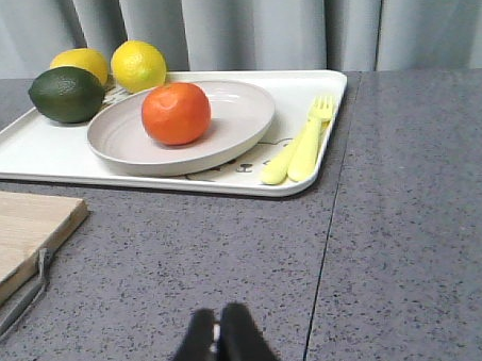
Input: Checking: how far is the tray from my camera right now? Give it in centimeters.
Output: 59.2 centimeters
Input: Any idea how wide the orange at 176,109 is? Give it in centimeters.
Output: 6.8 centimeters
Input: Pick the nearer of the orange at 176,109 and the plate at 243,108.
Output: the orange
